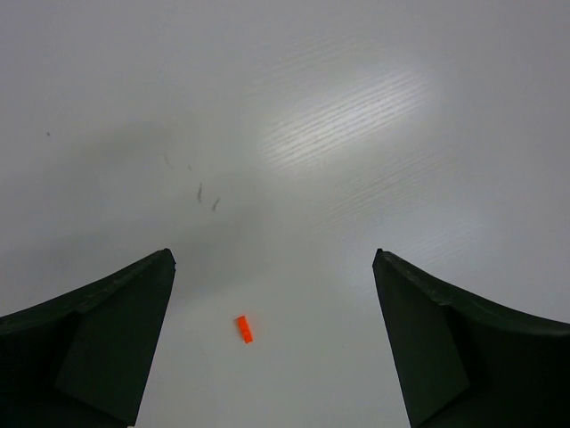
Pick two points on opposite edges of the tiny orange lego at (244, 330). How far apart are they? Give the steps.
Real size ~ 2.7 cm
Endpoints: (239, 316), (249, 343)
Apparent size = sqrt((249 - 239)**2 + (343 - 316)**2) = 29 px
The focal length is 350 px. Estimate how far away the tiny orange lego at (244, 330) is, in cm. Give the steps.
Distance from the camera = focal length * real size / apparent size = 350 * 2.7 / 29 = 32.6 cm
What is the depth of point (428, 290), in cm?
9.7
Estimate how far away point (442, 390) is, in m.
0.087
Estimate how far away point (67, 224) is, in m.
0.292
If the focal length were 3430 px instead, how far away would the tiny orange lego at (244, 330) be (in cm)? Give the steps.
Distance from the camera = focal length * real size / apparent size = 3430 * 2.7 / 29 = 319.3 cm
